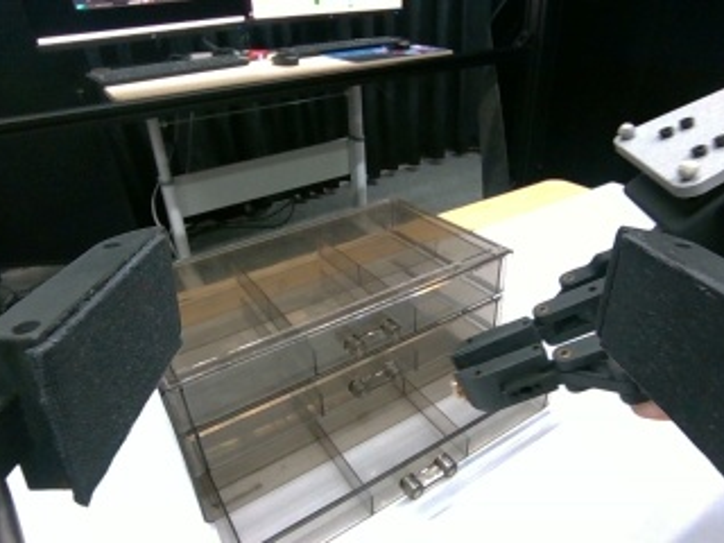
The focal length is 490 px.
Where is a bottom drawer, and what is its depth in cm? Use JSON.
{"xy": [342, 446], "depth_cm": 32.4}
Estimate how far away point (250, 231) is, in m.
2.214
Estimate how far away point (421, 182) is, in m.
2.728
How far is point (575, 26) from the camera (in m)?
1.328
